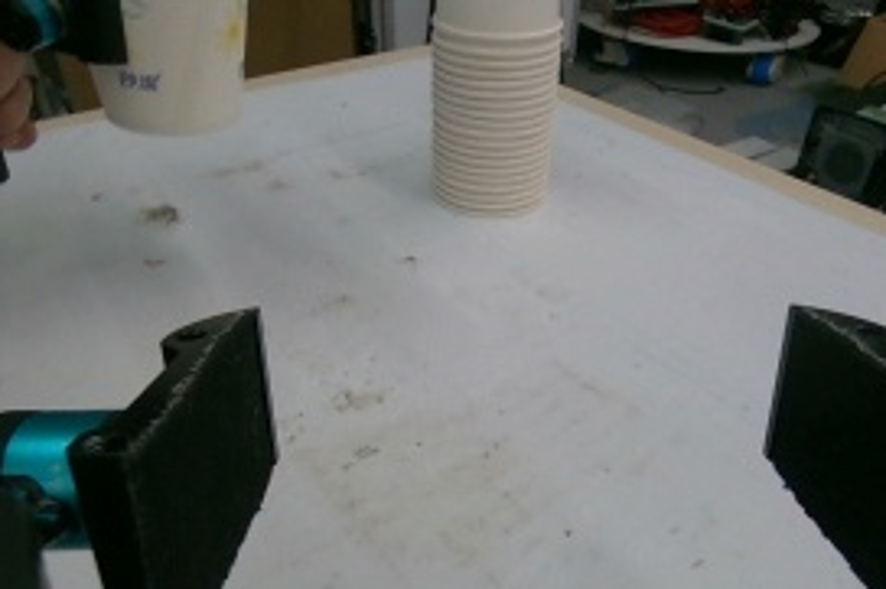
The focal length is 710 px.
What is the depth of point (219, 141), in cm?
49.7
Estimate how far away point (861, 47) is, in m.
2.299
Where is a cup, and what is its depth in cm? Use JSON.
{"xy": [171, 92], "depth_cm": 25.8}
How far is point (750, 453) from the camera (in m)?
0.278
